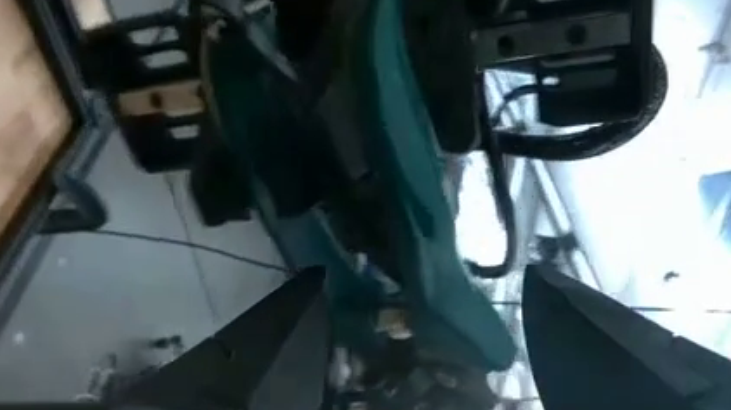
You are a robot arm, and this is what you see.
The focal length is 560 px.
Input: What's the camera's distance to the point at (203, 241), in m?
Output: It's roughly 3.988m from the lens.
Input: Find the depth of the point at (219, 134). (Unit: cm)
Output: I'd estimate 11.9cm.
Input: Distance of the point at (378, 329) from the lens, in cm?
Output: Depth: 13.8cm.
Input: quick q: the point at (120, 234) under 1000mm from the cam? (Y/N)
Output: N
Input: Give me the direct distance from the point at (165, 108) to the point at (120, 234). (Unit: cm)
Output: The distance is about 274.7cm.
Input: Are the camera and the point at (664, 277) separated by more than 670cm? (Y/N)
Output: N
